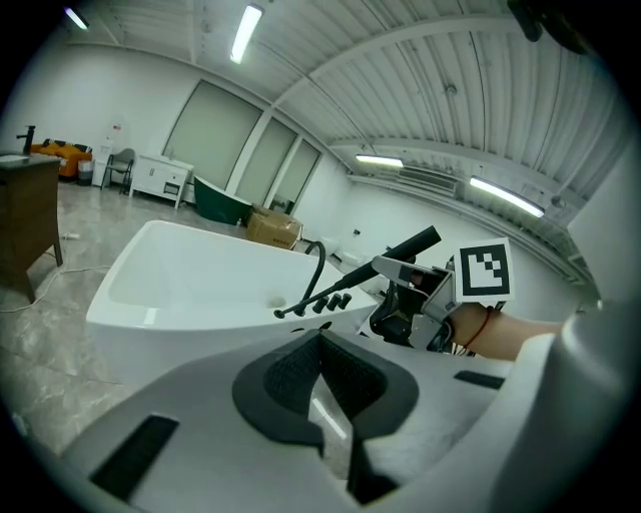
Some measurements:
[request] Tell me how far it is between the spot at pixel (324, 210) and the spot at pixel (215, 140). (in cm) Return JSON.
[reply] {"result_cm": 343.9}
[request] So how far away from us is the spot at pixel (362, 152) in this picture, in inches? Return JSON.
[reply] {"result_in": 128.2}
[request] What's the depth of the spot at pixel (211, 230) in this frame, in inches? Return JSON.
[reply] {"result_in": 85.7}
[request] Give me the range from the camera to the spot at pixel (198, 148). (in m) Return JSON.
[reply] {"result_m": 2.182}
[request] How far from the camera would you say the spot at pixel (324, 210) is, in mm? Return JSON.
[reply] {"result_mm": 4701}
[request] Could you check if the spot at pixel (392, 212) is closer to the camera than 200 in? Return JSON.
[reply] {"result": true}
